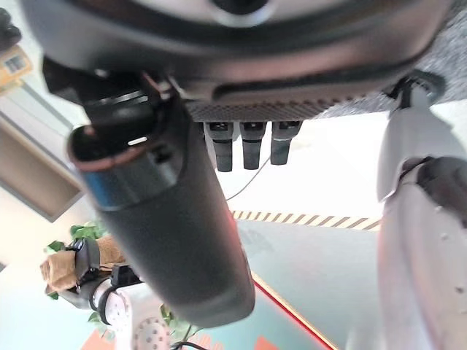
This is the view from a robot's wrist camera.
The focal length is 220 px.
Roughly how far is the surface at <307, 48> from the surface at <234, 259> in the actual scene? The distance separating the surface at <307, 48> and the surface at <234, 259> is roughly 0.072 metres.
i need the depth for the surface at <100, 215> Measured from the camera, the surface at <100, 215> is 0.059 metres away.
Which of the surface at <234, 259> and the surface at <158, 322> is the camera farther from? Measured from the camera, the farther of the surface at <234, 259> and the surface at <158, 322> is the surface at <158, 322>.
does the surface at <427, 68> exceed 0.2 metres in distance from the camera
Reply YES or NO. YES
